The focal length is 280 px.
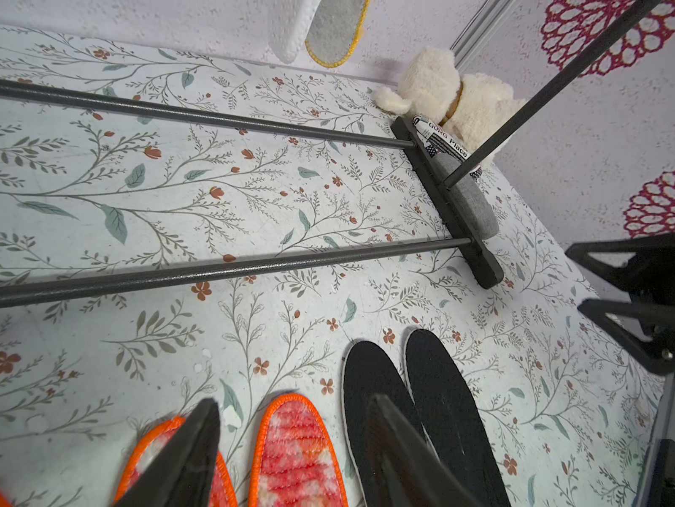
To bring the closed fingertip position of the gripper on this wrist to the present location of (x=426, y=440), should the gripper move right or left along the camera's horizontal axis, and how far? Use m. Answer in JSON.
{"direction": "right", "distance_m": 0.091}

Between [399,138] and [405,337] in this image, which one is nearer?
[405,337]

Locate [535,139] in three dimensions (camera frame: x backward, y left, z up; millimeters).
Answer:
(-708, -444, 244)

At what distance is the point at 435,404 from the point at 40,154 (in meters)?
0.419

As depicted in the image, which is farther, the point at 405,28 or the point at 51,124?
the point at 405,28

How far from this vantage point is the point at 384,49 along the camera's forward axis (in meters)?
0.596

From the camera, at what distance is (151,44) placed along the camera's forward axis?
0.366 metres

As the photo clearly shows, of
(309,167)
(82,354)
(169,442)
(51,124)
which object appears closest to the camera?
(169,442)

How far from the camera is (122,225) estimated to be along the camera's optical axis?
0.728 ft

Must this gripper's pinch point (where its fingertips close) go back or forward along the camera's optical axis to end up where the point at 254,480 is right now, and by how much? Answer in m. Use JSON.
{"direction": "forward", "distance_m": 0.089}

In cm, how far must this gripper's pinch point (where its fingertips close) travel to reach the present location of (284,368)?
15.1

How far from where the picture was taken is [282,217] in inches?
12.22

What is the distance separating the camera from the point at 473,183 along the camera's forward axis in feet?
1.655

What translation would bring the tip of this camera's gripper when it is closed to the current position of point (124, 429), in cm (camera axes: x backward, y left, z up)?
(-7.2, 12.5, -5.7)

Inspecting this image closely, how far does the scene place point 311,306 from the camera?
0.908ft

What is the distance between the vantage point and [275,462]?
0.195 metres

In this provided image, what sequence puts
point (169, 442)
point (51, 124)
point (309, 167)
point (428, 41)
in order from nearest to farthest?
point (169, 442) → point (51, 124) → point (309, 167) → point (428, 41)

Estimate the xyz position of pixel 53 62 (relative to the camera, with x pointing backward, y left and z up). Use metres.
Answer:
(-0.259, 0.299, 0.190)

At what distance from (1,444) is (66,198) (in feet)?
0.546

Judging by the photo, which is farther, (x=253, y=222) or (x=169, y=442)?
(x=253, y=222)

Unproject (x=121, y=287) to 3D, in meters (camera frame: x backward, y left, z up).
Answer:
(-0.198, 0.166, -0.024)

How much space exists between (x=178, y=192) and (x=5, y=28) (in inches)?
9.81

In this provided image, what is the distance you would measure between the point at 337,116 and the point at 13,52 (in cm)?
39.0

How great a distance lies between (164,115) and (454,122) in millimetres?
493

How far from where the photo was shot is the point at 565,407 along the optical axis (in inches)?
15.50

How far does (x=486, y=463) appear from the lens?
0.285m

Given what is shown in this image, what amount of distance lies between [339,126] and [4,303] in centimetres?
42.4
